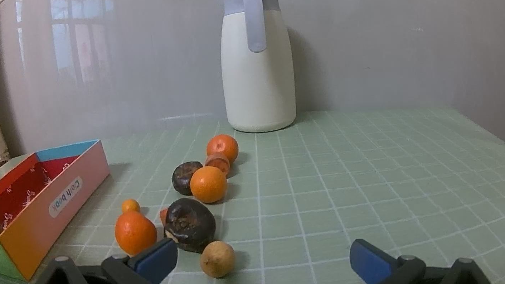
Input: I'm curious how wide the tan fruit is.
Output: around 25 millimetres
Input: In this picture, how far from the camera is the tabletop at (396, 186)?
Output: around 267 millimetres
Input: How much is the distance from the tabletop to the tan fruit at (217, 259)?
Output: around 205 millimetres
